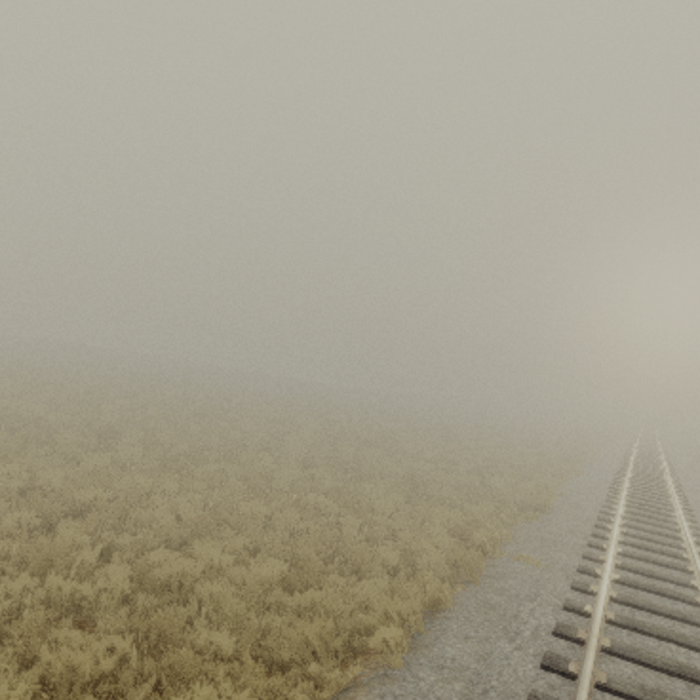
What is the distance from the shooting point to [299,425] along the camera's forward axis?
88.6ft

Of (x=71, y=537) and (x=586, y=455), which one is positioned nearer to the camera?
(x=71, y=537)

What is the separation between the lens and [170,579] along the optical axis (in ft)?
25.9

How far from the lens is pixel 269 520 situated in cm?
1250

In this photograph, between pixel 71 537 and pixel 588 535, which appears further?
pixel 588 535

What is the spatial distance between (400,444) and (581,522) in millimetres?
10214

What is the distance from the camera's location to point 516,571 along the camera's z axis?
1058 cm

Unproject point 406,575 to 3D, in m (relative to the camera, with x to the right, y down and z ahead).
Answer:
(0.96, 3.93, 10.44)

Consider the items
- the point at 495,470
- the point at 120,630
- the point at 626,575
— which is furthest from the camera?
the point at 495,470

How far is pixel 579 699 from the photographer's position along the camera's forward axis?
572 cm

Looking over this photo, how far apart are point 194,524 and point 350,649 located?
12.9 feet

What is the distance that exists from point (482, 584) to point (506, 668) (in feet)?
9.95

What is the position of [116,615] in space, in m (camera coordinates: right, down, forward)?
(-2.80, 3.21, 7.20)

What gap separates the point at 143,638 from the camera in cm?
665

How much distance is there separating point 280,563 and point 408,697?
3.21 m

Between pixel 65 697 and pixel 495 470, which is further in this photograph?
pixel 495 470

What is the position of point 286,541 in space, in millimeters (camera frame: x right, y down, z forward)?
(-1162, 3510, 10970)

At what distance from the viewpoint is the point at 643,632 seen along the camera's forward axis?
324 inches

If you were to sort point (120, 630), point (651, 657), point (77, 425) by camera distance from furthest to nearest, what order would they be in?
point (77, 425) > point (651, 657) > point (120, 630)

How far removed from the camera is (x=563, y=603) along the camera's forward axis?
28.7 feet

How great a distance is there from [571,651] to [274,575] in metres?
3.95
